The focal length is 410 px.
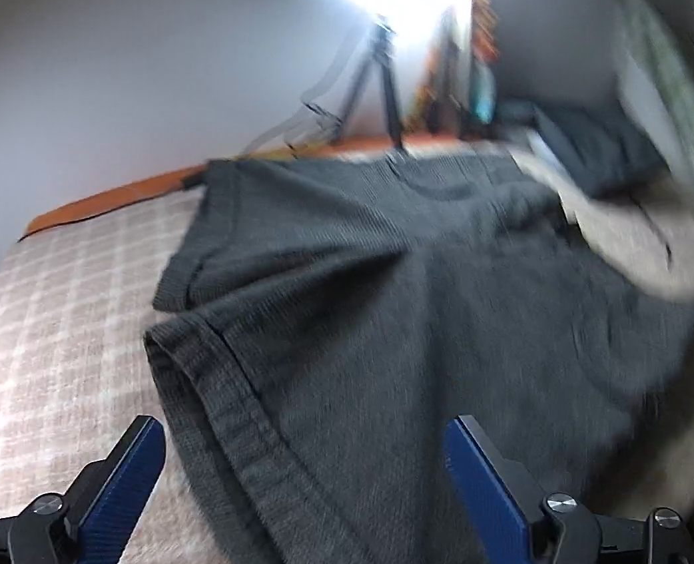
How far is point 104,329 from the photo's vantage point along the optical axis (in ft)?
0.872

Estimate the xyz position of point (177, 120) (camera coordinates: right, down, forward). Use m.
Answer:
(-0.213, -0.213, 0.466)

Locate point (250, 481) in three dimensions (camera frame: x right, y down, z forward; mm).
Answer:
(-44, 93, 170)

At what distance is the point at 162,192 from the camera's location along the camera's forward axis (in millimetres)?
455

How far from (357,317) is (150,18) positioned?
16.89 inches

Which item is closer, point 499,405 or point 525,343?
point 499,405

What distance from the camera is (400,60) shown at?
54.5cm

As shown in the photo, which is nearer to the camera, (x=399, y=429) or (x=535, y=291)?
(x=399, y=429)

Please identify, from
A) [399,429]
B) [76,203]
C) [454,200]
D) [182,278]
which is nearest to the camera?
[399,429]

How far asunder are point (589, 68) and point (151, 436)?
3.202 ft

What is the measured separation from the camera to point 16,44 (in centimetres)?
30.2

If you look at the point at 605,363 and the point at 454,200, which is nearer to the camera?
the point at 605,363

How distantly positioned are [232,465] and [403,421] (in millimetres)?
85

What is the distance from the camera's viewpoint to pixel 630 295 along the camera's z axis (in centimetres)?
29.5

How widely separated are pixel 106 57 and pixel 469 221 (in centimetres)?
44.5

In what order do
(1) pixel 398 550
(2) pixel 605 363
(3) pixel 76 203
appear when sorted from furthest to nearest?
(3) pixel 76 203
(2) pixel 605 363
(1) pixel 398 550

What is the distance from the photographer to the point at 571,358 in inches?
9.05

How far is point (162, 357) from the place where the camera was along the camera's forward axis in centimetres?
21.9

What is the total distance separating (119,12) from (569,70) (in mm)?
800

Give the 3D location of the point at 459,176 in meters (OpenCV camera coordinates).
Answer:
(0.120, -0.112, 0.411)

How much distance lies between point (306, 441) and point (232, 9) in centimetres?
48.2

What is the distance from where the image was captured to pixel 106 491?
0.068m

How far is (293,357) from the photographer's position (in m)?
0.224
